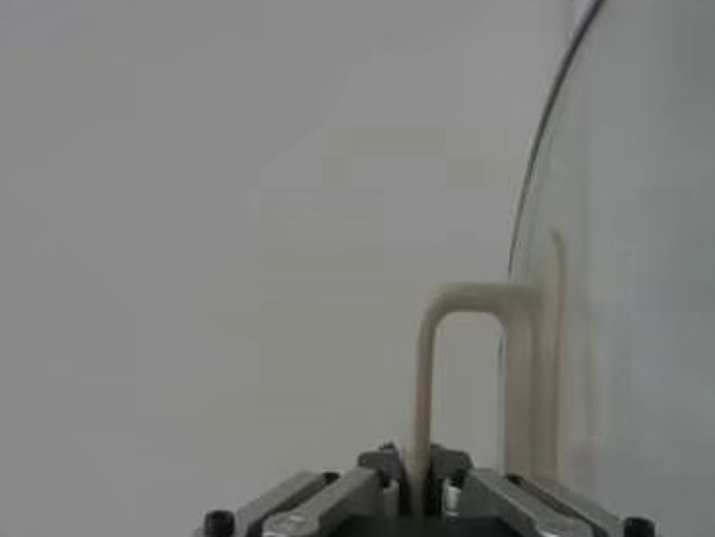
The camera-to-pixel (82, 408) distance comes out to fifty-four centimetres.
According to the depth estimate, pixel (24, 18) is fifty-two centimetres from the camera.
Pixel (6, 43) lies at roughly fifty-two centimetres from the camera.
